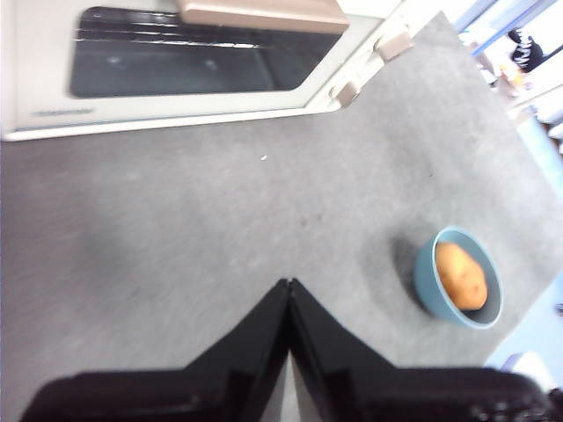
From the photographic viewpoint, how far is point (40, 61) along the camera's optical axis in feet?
0.814

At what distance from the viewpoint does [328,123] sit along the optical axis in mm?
540

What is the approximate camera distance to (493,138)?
30.59 inches

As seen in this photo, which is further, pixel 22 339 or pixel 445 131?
pixel 445 131

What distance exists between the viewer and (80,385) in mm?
55

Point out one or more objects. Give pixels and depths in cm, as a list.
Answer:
- bowl [427,273]: 45.5 cm
- potato [462,275]: 45.9 cm
- oven [177,98]: 34.6 cm

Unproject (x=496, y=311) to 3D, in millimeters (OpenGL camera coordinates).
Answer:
(246, -119, -475)

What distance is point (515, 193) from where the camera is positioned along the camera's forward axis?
735 mm

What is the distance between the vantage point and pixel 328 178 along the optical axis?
49.7cm

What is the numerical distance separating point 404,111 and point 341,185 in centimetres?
23.0

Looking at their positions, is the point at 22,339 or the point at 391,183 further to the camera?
the point at 391,183

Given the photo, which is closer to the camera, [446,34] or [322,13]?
[322,13]

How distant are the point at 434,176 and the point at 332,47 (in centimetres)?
31.9

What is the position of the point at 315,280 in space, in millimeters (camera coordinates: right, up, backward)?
(29, -73, -424)

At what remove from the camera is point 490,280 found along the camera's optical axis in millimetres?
500

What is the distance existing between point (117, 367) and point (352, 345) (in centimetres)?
26.8

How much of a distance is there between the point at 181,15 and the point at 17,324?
0.234 meters

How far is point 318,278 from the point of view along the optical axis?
0.426 m
